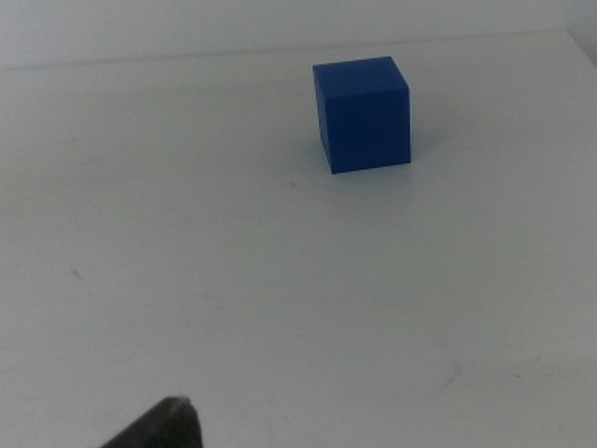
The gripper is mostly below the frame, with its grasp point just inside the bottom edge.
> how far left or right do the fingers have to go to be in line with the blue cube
18 millimetres left.
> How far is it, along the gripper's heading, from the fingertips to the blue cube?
328 millimetres.
